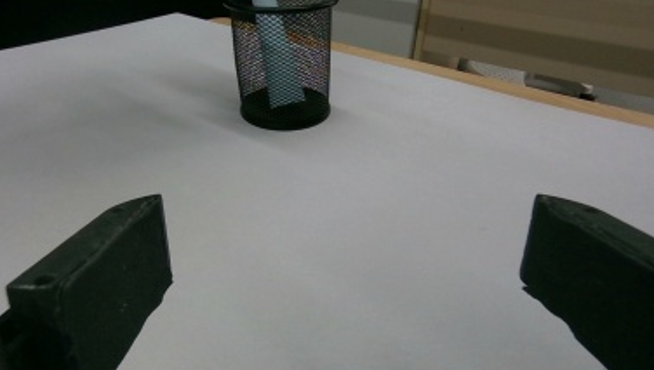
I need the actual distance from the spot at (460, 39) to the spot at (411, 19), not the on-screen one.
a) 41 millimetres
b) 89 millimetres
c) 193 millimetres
c
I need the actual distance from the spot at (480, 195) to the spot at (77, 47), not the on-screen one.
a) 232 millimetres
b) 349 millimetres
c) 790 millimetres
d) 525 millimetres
d
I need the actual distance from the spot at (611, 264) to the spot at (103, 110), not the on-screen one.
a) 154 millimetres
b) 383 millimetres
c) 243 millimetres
b
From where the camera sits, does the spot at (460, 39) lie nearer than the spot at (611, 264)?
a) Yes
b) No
b
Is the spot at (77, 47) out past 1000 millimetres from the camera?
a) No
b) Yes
a
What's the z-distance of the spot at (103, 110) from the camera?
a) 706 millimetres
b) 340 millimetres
b
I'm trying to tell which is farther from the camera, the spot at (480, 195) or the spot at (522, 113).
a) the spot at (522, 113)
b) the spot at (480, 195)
a
